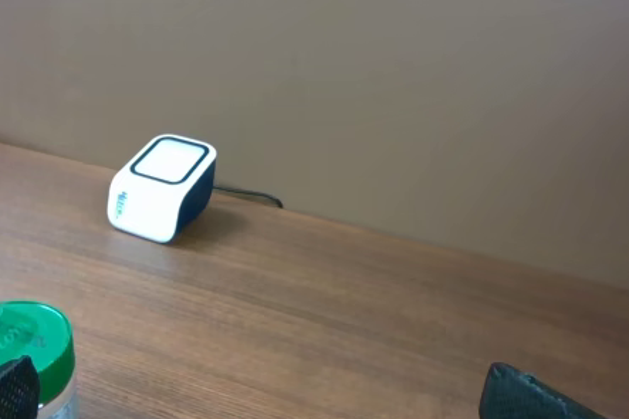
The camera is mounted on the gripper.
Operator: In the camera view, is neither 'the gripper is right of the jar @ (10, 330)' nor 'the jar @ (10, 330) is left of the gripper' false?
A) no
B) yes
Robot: B
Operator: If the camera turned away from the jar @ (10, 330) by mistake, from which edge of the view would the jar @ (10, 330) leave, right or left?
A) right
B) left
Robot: B
